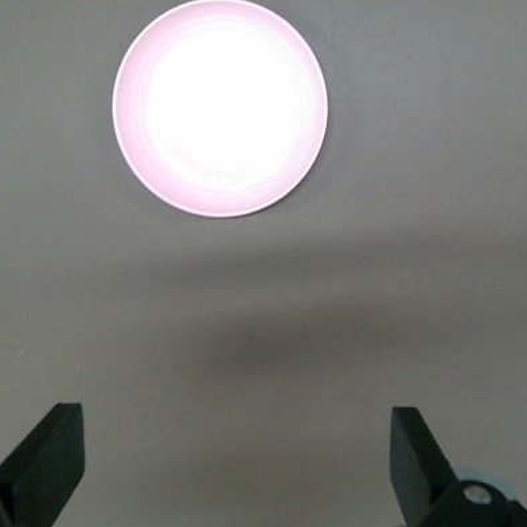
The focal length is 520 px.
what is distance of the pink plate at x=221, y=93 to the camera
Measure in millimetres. Roughly 488 millimetres from the viewpoint.
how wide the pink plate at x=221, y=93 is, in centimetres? I'd estimate 19.5 centimetres.
